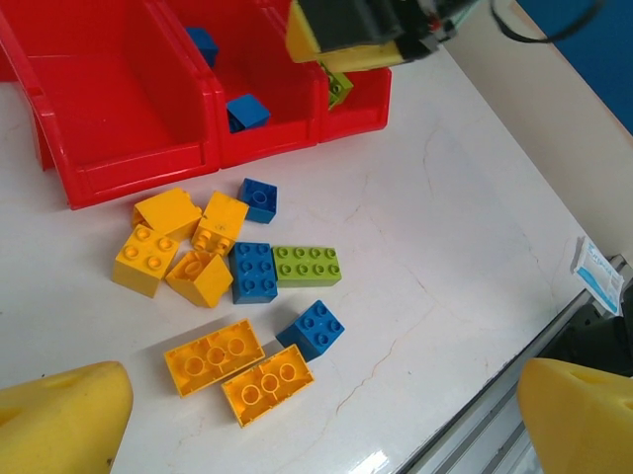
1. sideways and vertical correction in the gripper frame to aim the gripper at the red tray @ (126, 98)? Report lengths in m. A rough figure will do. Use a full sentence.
To center the red tray @ (126, 98) on the tool axis, the gripper moves 0.18 metres to the left and 0.03 metres up.
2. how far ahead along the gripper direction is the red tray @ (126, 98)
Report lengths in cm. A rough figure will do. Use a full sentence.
Along where the gripper points, the separation between its tips and the red tray @ (126, 98) is 31 centimetres.
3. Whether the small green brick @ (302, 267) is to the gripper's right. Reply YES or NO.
NO
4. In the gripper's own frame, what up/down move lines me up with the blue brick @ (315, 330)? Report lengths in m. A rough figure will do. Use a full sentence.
In gripper coordinates, the vertical correction needed to align with the blue brick @ (315, 330) is 0.12 metres down.
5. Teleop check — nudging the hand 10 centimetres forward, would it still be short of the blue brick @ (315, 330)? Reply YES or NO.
YES
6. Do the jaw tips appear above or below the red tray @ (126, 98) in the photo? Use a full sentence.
In the photo, the jaw tips are below the red tray @ (126, 98).
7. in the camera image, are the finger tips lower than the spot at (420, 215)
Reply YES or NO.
YES.
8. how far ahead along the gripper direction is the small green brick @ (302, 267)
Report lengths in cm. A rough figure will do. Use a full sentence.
The along-axis distance from the fingertips to the small green brick @ (302, 267) works out to 22 centimetres.
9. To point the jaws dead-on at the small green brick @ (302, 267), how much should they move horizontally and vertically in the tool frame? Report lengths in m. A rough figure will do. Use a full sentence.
The in-plane displacement from the gripper axis to the small green brick @ (302, 267) amounts to 0.02 metres to the left and 0.10 metres down.
